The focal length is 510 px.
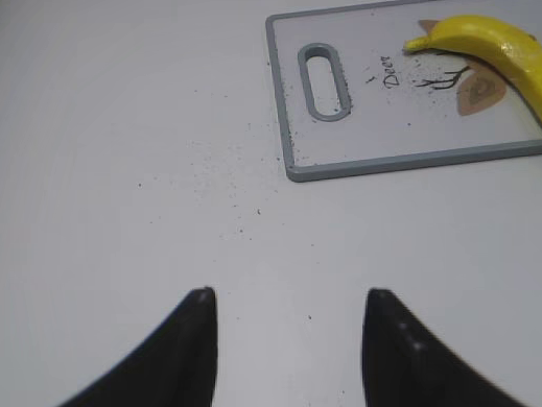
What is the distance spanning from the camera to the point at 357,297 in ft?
1.185

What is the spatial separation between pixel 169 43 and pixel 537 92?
361mm

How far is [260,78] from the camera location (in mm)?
505

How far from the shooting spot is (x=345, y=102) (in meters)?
0.467

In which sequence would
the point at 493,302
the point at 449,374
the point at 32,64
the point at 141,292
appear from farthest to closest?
the point at 32,64 → the point at 141,292 → the point at 493,302 → the point at 449,374

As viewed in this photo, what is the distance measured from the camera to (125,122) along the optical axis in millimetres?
482

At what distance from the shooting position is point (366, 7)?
0.550 meters

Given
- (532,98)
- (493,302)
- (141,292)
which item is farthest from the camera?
(532,98)

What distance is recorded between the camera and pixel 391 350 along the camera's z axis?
0.095 metres

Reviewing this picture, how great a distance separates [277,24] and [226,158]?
0.616ft

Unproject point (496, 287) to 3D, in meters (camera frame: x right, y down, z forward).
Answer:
(0.157, 0.059, 0.358)

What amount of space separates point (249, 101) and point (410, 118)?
151 mm

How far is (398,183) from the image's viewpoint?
0.417m

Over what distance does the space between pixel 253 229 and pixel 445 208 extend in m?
0.151

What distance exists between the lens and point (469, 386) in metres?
0.078

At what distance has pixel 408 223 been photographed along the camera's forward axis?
1.292ft

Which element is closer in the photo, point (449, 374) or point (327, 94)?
point (449, 374)

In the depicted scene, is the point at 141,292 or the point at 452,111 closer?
the point at 141,292

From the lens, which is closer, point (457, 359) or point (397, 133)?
point (457, 359)

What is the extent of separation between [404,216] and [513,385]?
0.137 metres

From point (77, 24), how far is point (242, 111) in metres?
0.243

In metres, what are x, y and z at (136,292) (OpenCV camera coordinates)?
(-0.098, 0.065, 0.377)

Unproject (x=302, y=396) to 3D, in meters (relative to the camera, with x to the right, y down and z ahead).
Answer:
(0.020, 0.121, 0.325)
